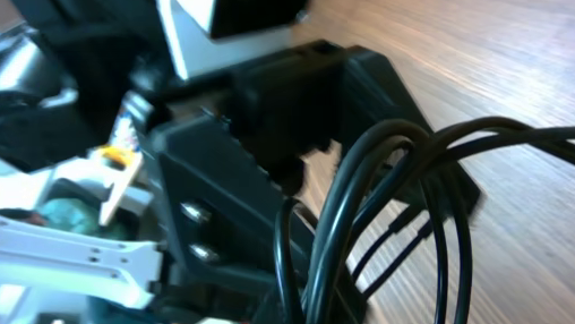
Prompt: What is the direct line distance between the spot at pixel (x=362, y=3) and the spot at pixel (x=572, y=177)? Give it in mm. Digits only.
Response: 444

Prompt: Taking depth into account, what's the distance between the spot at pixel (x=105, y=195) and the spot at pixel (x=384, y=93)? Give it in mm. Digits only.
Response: 2419

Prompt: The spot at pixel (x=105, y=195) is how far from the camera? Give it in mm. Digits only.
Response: 2271

